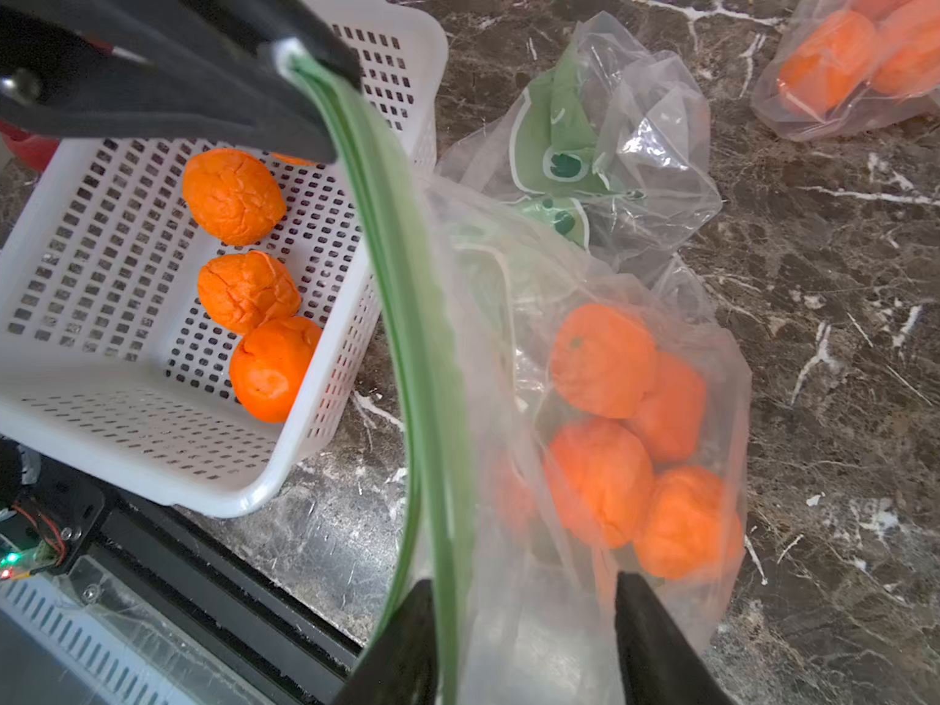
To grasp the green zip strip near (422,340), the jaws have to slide left.
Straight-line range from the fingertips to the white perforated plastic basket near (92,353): forty-four centimetres.
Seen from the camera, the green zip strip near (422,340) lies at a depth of seven centimetres.
